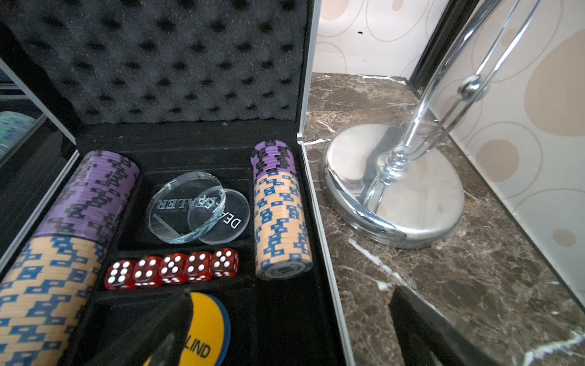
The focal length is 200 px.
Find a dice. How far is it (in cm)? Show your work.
Location: (224, 267)
Edges: (212, 262), (238, 262)
Size in the image = 238 - 212 = 26 px
True size ≈ 1.8 cm
Depth = focal length * true size / size in the image = 200 * 1.8 / 26 = 13.8 cm
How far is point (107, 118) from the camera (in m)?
0.18
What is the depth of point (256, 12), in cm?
13.9
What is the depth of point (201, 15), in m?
0.14
